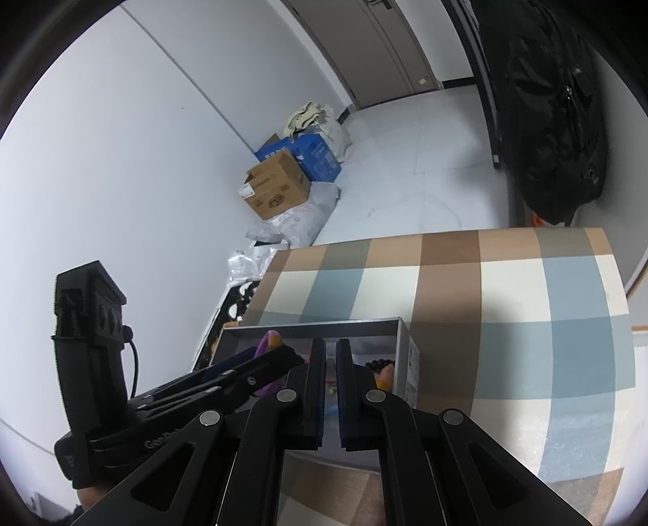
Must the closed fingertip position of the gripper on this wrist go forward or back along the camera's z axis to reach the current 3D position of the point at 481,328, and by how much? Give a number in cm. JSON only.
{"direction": "forward", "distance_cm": 4.3}

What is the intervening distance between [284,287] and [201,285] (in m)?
0.820

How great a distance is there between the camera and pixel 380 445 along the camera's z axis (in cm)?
6.1

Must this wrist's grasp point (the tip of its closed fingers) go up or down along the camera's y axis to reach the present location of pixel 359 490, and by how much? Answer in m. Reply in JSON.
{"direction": "down", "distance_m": 0.125}

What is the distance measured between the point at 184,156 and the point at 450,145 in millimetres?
1264

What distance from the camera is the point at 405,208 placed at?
3.036 feet

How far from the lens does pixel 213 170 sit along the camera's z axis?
0.988 meters

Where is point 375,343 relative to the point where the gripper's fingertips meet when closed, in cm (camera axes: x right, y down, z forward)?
(3.4, 1.2, 5.8)

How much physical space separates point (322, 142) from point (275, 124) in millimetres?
377

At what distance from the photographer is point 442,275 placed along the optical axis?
220 millimetres

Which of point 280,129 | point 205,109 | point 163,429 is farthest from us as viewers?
point 280,129

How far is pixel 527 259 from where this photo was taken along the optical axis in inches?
6.91

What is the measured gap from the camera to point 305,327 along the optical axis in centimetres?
18.8

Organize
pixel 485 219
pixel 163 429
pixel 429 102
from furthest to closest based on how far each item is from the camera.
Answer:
pixel 429 102 → pixel 485 219 → pixel 163 429

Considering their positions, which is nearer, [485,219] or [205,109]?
[485,219]

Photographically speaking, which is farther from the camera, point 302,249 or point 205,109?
point 205,109

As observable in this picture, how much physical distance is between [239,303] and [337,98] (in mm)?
2054

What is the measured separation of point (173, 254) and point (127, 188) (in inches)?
13.52

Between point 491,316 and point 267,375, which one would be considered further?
point 491,316

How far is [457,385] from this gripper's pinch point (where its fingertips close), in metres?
0.107

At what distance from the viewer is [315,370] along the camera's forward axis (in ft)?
0.299

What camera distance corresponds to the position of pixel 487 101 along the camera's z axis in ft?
1.804

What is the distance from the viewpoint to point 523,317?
0.155 meters

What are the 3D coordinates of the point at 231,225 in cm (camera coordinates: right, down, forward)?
(-46.7, -26.6, 109.3)

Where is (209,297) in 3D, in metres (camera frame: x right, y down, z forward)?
(-0.534, 0.069, 1.011)

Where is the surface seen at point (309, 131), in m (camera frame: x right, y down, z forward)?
(-0.116, -0.824, 1.194)

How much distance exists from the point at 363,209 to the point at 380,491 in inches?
40.78
